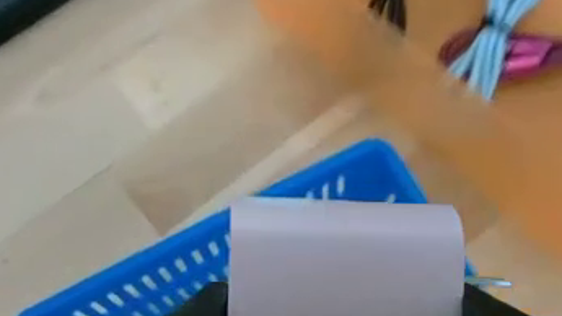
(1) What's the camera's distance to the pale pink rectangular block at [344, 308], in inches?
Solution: 3.6 inches
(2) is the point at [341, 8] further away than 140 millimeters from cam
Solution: Yes
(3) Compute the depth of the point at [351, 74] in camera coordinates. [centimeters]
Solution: 26.5 centimeters
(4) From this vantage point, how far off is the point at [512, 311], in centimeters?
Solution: 8.6 centimeters
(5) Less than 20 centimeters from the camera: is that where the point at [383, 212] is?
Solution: Yes
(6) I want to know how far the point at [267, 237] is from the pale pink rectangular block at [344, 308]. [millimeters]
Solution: 18 millimeters
